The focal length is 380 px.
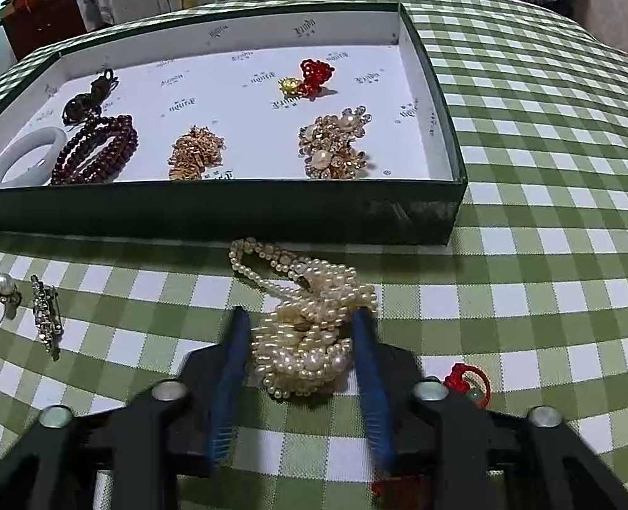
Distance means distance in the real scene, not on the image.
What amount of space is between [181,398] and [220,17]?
0.297 m

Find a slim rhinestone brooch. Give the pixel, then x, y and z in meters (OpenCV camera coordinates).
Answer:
(45, 314), at (-0.113, 0.028, 0.133)

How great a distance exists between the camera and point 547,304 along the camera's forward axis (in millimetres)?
131

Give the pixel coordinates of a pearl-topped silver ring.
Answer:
(2, 296)

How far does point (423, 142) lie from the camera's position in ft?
0.623

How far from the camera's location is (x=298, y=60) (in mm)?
260

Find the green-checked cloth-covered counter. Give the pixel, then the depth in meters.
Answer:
(582, 227), 0.151 meters

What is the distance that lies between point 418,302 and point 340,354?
3.9 centimetres

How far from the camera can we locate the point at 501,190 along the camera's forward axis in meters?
0.169

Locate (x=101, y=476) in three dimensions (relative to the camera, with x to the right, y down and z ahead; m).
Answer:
(-0.071, 0.078, 0.101)

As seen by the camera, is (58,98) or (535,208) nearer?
(535,208)

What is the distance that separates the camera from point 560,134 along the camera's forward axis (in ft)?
0.640

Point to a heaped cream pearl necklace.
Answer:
[301, 339]

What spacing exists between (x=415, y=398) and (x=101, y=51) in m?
0.375

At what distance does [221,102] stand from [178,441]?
0.216 m

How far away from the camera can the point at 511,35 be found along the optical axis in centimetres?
28.8

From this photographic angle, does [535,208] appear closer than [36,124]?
Yes

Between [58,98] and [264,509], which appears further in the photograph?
[58,98]

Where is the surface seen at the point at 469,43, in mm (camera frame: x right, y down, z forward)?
(137, -180, 277)

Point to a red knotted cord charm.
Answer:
(466, 380)

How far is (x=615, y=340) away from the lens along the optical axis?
0.382 ft

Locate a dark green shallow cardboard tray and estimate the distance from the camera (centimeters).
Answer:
[202, 212], 14.5 centimeters

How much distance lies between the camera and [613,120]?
205 millimetres
